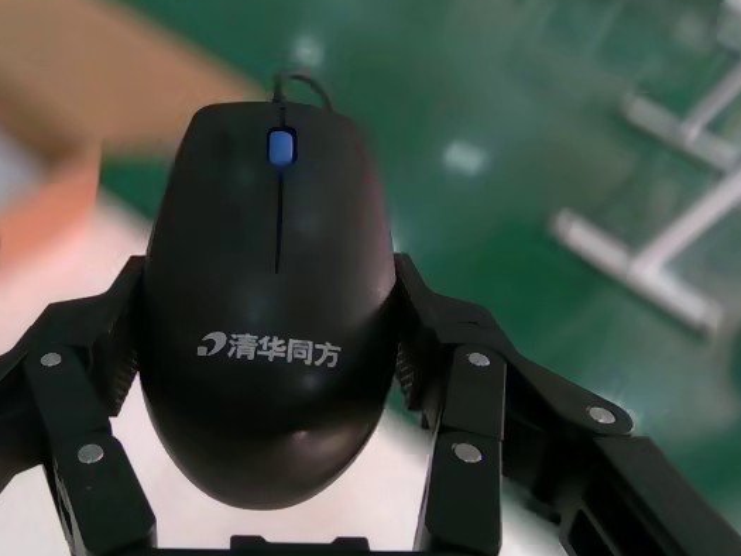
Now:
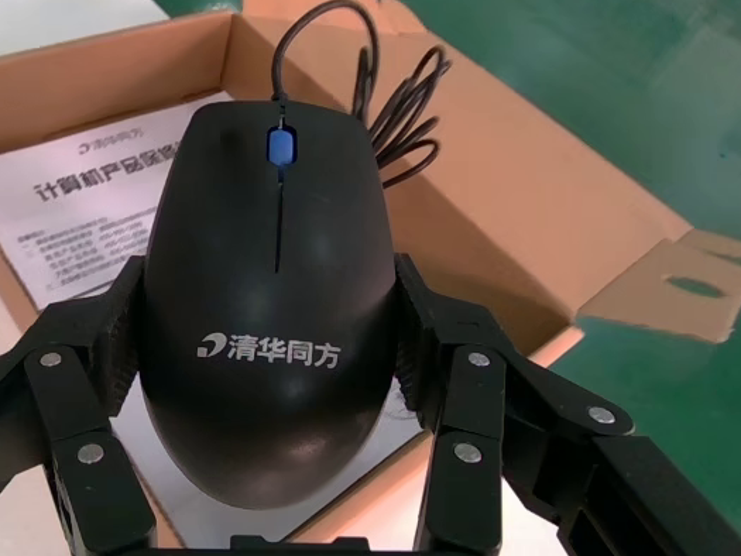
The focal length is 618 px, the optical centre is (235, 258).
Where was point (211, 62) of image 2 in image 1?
out of view
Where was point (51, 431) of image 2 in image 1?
on the gripper
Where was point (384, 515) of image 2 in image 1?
out of view
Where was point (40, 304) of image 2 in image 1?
out of view
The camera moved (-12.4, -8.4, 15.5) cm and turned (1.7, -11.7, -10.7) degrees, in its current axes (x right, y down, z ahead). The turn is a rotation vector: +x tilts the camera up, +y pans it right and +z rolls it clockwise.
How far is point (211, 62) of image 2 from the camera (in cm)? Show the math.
In image 1: out of view, so can't triangulate
Depth by eye ≈ 33.3 cm
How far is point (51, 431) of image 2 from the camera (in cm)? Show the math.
In image 1: it moves with the camera, so can't triangulate
Depth by eye ≈ 9.2 cm
